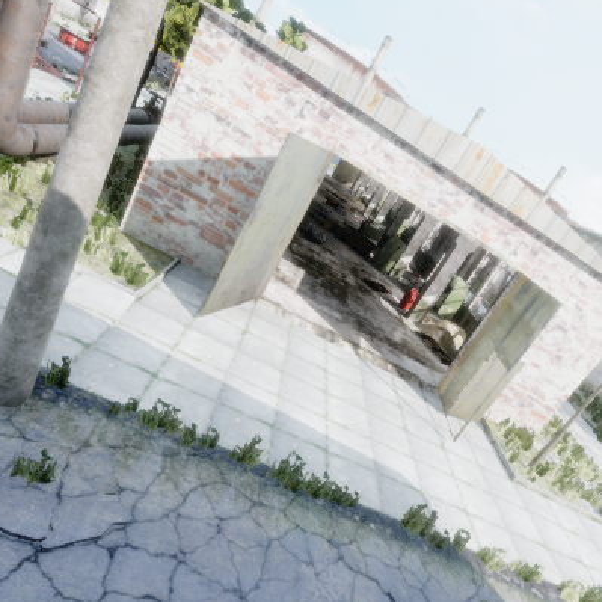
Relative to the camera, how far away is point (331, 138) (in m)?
11.2

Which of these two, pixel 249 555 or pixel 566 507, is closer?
pixel 249 555

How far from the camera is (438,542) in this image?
274 inches

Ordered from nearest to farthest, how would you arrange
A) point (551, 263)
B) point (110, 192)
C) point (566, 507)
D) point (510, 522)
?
point (510, 522), point (566, 507), point (551, 263), point (110, 192)

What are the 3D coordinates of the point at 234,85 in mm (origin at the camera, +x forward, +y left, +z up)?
(11011, 1294, 4449)

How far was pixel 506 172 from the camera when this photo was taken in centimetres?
1094

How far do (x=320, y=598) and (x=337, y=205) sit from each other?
3126cm

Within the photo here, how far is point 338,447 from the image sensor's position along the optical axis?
8.25 metres

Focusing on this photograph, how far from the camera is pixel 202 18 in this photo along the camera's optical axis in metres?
10.7

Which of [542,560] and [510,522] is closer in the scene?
[542,560]

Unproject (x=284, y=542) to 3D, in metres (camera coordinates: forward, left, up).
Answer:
(5.77, 0.20, -3.01)

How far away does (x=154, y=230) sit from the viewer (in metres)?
12.1

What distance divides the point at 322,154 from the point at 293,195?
1051 mm

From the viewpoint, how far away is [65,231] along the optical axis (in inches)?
202

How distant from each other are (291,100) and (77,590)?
384 inches

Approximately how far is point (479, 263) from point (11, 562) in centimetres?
2192

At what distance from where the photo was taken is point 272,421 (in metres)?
8.01

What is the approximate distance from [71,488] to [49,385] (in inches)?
65.9

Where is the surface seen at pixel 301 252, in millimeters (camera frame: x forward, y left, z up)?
(18785, -110, 1746)

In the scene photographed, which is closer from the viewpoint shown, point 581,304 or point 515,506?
point 515,506

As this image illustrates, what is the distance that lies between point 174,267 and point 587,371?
447 inches

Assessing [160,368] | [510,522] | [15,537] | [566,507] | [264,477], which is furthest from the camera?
[566,507]

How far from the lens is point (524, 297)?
1103 cm
